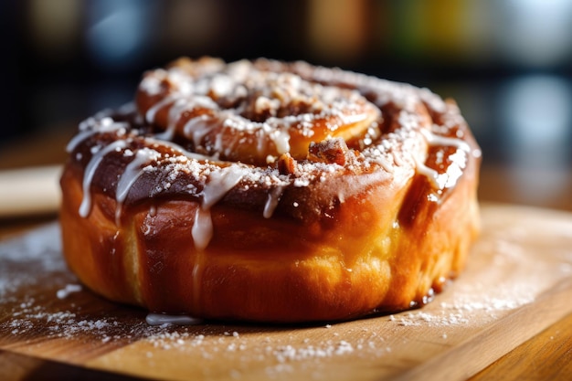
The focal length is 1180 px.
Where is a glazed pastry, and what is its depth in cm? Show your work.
Pixel: (270, 194)
Endpoints: (65, 197), (474, 190)
Size in pixels = √((474 − 65)² + (197 − 190)²) = 409 px
Real size ≈ 10.5 cm
Distance = focal length × real size / size in pixels = 1180 × 10.5 / 409 = 30.3 cm
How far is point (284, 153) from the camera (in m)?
0.299
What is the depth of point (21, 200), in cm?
41.2
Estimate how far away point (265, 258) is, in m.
0.291
